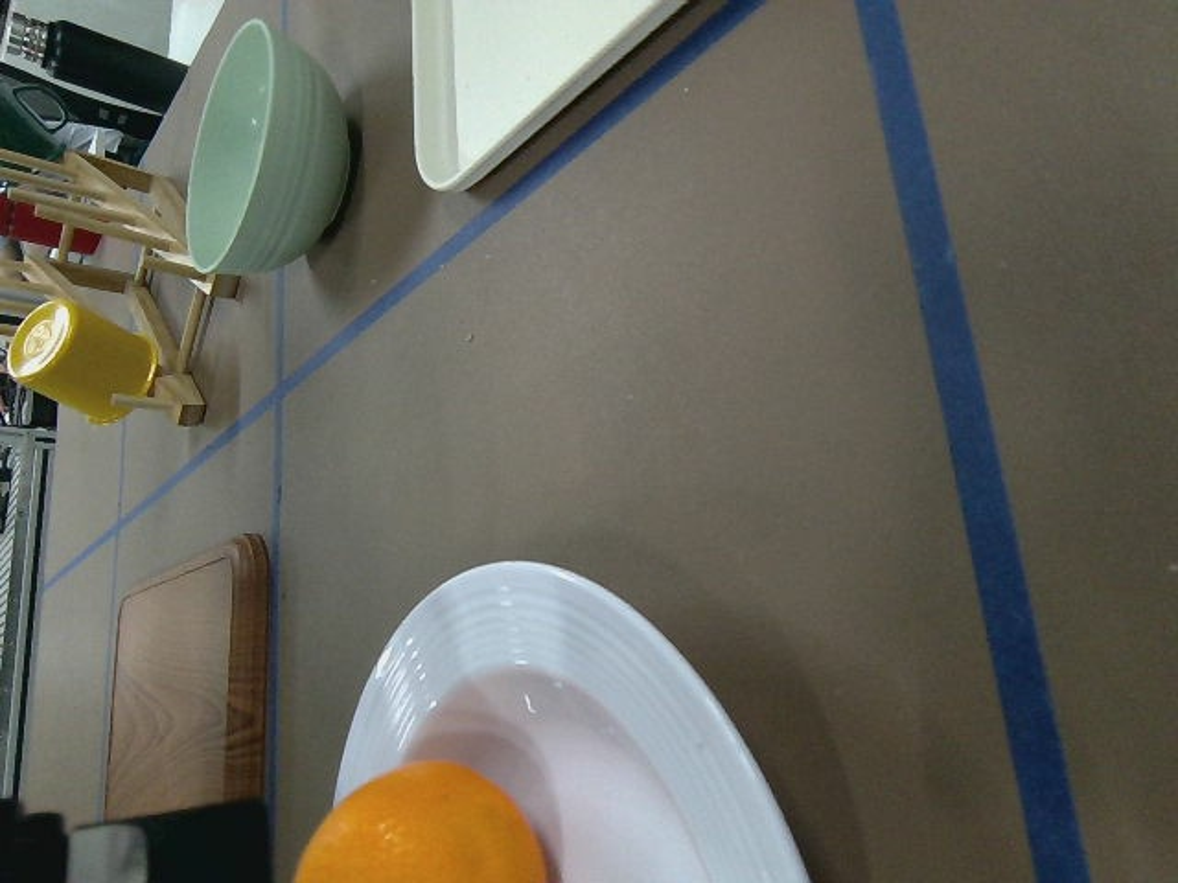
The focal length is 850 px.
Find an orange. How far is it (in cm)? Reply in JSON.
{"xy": [427, 823], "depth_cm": 23.9}
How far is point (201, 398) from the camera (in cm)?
63.1
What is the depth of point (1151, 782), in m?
0.149
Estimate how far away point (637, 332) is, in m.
0.269
